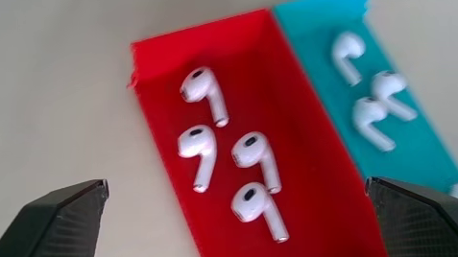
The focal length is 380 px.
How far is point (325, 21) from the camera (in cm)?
27.3
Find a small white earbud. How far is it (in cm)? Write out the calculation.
Position in the image: (197, 142)
Endpoints: (190, 129), (210, 178)
Apparent span = sqrt((210 - 190)^2 + (178 - 129)^2) = 53 px
Actual span ≈ 3.2 cm
Depth = focal length * actual span / apparent span = 380 * 3.2 / 53 = 22.9 cm
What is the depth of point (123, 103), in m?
0.238
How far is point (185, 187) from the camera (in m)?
0.222
